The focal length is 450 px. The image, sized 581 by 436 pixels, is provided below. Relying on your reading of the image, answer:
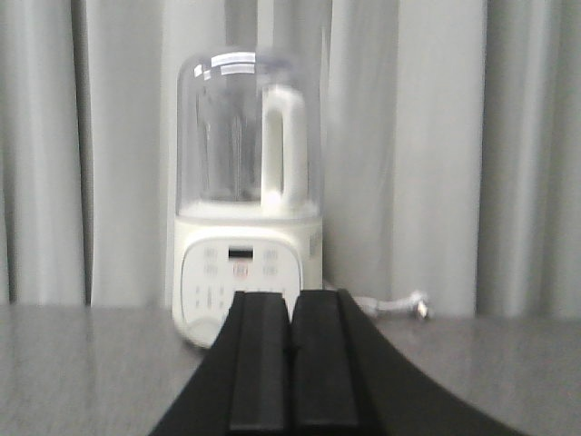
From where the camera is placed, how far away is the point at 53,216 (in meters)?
0.733

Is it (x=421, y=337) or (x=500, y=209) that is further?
(x=500, y=209)

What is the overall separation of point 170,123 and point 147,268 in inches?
9.50

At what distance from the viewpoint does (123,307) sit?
73.6 centimetres

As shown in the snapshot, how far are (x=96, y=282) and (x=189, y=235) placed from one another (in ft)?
0.945

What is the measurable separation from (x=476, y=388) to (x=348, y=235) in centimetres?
29.2

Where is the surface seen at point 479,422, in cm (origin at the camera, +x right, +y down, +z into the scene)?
(2.8, 3.2, 6.6)

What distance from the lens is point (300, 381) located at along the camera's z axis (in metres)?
0.079

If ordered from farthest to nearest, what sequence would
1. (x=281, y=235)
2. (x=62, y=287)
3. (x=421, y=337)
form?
(x=62, y=287)
(x=421, y=337)
(x=281, y=235)

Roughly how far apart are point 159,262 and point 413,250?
41.5cm

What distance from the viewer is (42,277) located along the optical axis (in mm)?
747

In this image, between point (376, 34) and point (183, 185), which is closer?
point (183, 185)

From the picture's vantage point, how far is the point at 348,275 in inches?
28.40

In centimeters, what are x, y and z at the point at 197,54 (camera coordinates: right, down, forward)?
(-14.2, -23.1, 69.1)

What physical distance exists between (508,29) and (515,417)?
54.6 centimetres

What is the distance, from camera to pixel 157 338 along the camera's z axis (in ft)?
2.022

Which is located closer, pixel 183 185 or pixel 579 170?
pixel 183 185

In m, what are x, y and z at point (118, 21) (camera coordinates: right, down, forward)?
(-0.263, -0.281, 0.695)

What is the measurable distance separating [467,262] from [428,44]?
1.131ft

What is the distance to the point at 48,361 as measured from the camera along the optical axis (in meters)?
0.549

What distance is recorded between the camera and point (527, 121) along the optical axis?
0.688 metres

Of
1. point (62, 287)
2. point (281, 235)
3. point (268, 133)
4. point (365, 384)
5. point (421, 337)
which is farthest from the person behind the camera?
point (62, 287)

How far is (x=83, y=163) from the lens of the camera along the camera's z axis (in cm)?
74.1
